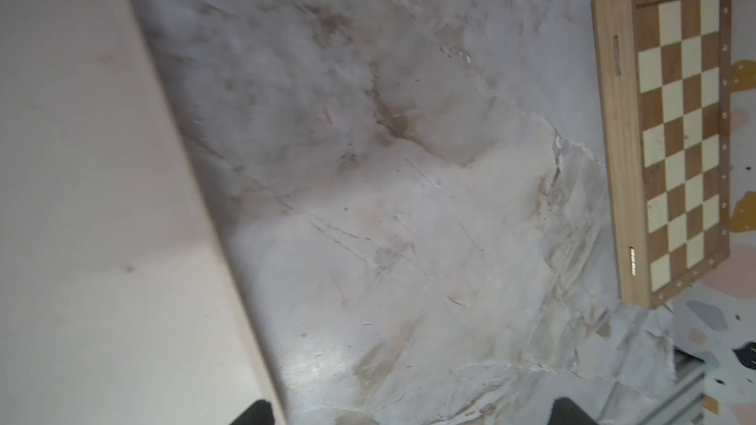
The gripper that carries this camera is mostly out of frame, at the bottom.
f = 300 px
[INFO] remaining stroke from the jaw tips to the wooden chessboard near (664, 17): 19.7cm
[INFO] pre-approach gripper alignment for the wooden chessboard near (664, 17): right: 17.6cm, up: 12.6cm
